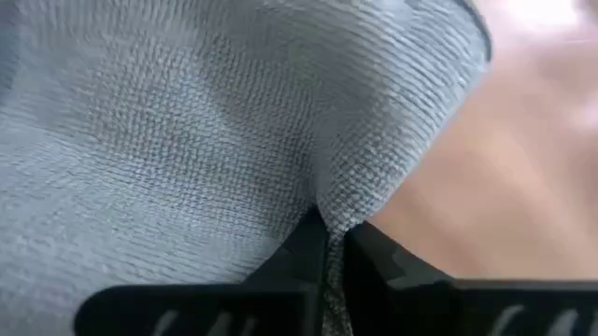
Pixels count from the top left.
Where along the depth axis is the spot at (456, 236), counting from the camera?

0.120 m.

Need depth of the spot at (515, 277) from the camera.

Approximately 0.126 m.

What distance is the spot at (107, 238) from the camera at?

Approximately 0.097 m.

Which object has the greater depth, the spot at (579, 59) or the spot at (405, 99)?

I'd go with the spot at (579, 59).

